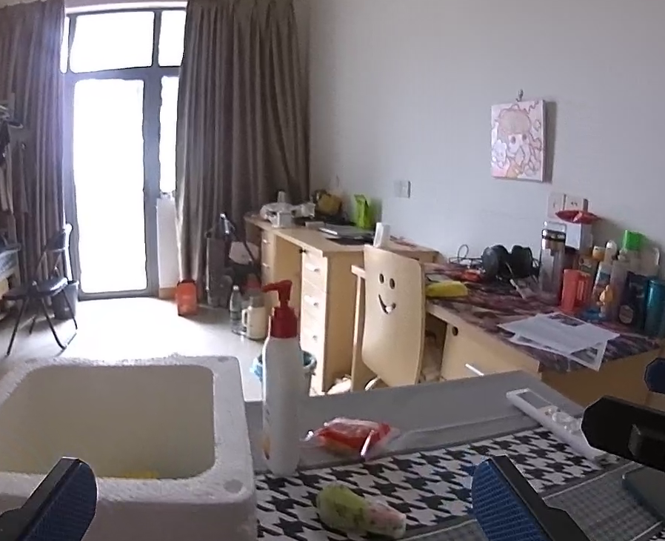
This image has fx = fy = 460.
Report the point-to-point distance between the spot at <275, 450> and the spot at <236, 456>.
(a) 1.01 m
(b) 0.62 m
(c) 0.38 m
(d) 0.23 m
=> d
From the camera's point of view, is the spot at <236, 456> more than 0.5 m away?
(a) No
(b) Yes
=> a
From the camera, how far is the spot at <557, 476>?
(a) 0.27 m
(b) 0.17 m
(c) 0.44 m
=> c
